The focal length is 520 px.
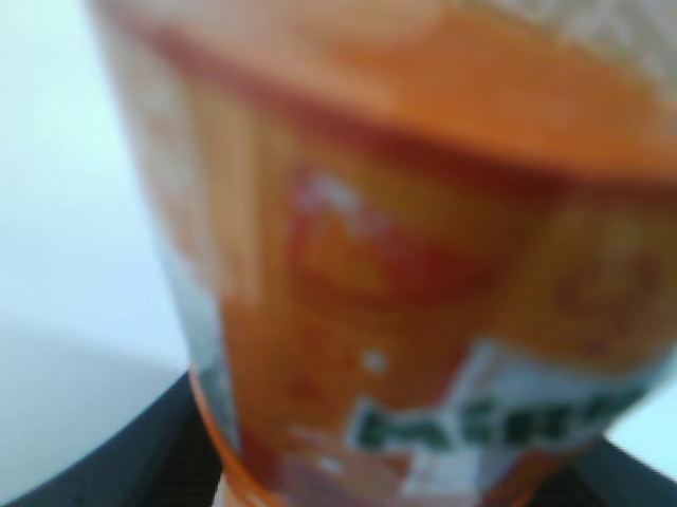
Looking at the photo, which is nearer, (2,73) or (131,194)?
(131,194)

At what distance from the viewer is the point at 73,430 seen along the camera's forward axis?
0.170 meters

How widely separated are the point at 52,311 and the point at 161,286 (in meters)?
0.039

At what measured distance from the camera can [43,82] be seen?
11.14 inches

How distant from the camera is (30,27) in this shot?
31.4cm

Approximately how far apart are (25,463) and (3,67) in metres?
0.224

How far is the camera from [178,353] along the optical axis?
7.54 inches

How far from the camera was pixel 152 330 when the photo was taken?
19.6cm

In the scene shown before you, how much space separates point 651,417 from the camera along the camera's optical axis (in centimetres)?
19.6

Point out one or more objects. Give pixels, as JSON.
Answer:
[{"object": "blurred label", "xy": [423, 318]}]

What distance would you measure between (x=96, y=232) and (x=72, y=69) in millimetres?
125

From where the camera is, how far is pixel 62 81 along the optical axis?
0.937ft

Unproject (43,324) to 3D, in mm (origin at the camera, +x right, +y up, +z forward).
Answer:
(-108, -33, 193)

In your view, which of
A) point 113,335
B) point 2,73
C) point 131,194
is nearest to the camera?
point 113,335

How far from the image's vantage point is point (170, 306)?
20.4 cm

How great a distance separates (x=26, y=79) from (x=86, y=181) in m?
0.089

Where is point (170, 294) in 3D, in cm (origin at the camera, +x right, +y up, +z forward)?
(-6.8, -2.3, 21.0)

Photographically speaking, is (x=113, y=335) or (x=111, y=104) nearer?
(x=113, y=335)
